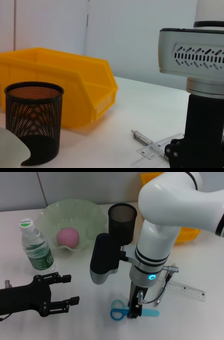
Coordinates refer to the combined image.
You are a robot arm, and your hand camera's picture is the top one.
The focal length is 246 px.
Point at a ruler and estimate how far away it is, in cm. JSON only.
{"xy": [160, 147], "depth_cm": 43.8}
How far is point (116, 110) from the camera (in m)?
0.601
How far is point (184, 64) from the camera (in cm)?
21.5
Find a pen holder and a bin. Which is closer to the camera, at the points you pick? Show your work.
Pen holder: at (35, 121), depth ~ 34.7 cm
Bin: at (60, 90), depth ~ 39.1 cm
Depths: 34.7 < 39.1
Answer: pen holder
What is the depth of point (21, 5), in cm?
54.7
